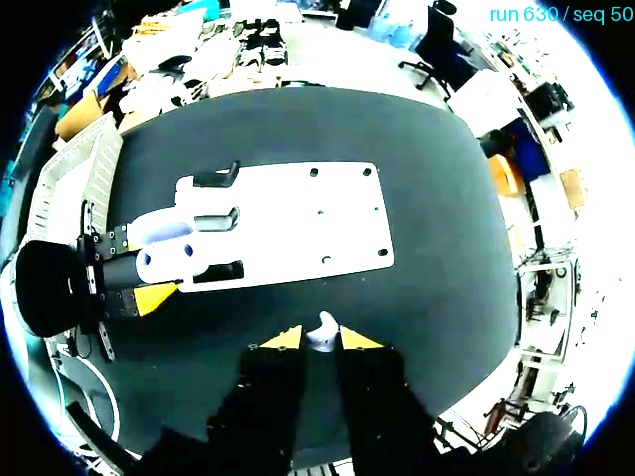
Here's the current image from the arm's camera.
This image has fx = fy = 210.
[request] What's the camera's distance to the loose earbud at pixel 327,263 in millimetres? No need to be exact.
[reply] 238
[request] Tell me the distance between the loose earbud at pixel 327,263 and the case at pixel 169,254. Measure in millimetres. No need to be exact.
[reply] 168
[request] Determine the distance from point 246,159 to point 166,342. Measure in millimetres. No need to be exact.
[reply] 291
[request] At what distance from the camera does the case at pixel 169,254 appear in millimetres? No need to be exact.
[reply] 102
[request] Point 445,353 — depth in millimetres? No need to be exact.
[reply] 300
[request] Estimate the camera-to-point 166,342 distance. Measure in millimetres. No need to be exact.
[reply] 214
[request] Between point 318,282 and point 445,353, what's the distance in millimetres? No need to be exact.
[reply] 274
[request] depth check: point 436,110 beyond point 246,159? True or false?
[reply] true
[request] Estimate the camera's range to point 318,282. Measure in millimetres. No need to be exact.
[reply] 270
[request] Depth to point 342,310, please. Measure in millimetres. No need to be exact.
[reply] 272
